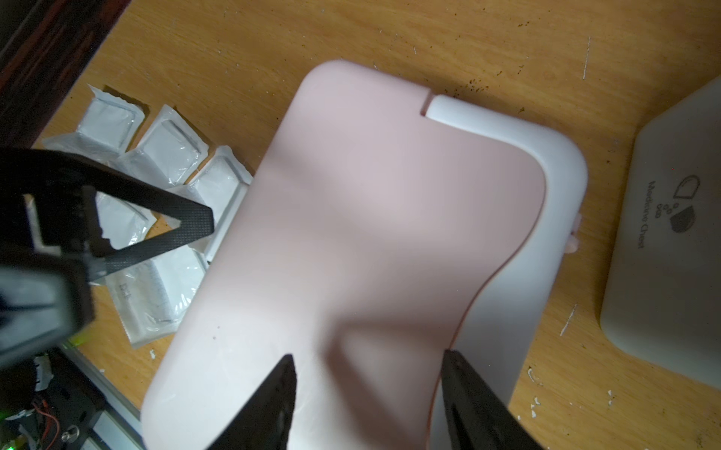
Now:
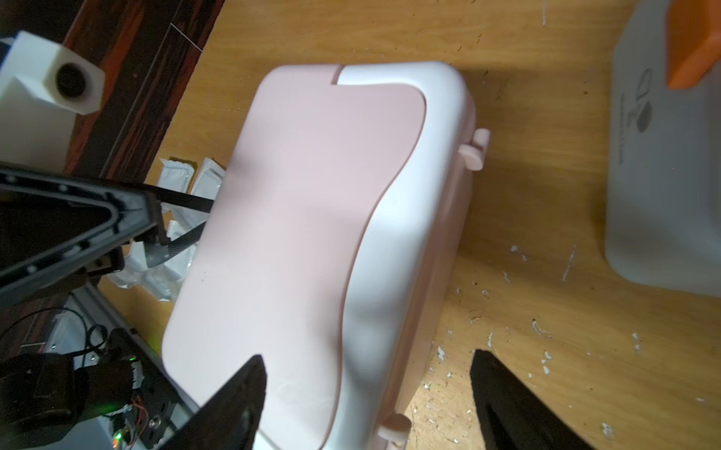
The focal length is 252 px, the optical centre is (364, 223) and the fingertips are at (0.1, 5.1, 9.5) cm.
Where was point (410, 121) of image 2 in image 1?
[527, 199]
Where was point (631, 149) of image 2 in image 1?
[657, 241]
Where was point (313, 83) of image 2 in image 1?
[394, 103]
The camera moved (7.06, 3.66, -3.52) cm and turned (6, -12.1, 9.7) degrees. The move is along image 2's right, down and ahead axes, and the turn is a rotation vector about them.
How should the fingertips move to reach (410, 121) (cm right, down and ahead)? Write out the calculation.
In image 1: (527, 199)
Lens distortion: small
Without the rotation = (527, 199) rotated by (-6, 12.1, -9.7) degrees = (607, 187)
Disparity in x = 607 - 410 = 197 px
Pixels from centre = 607 - 364 = 243 px
Depth = (focal length · move right - pixels from centre · move ahead) / disparity = (252 · 7.06 - 243 · (-3.52)) / 197 = (1779.12 - (-855.36)) / 197 = 2634.48 / 197 = 13.4 cm
Right of the camera ≈ 2.4 cm
Down from the camera ≈ -5.0 cm
Offset = (right, down, depth) - fingertips = (2.4, -5.0, 13.4) - (0.1, 5.1, 9.5) = (2.3, -10.1, 3.9) cm
Between the fingers? no
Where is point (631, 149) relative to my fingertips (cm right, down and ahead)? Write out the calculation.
In image 1: (657, 241)
Lens distortion: small
Without the rotation = (657, 241) rotated by (-6, 12.1, -9.7) degrees = (828, 205)
Disparity in x = 828 - 631 = 197 px
Pixels from centre = 828 - 364 = 464 px
Depth = (focal length · move right - pixels from centre · move ahead) / disparity = (252 · 7.06 - 464 · (-3.52)) / 197 = (1779.12 - (-1633.28)) / 197 = 3412.4 / 197 = 17.3 cm
Right of the camera ≈ 18.4 cm
Down from the camera ≈ -4.7 cm
Offset = (right, down, depth) - fingertips = (18.4, -4.7, 17.3) - (0.1, 5.1, 9.5) = (18.3, -9.8, 7.8) cm
Between the fingers? no
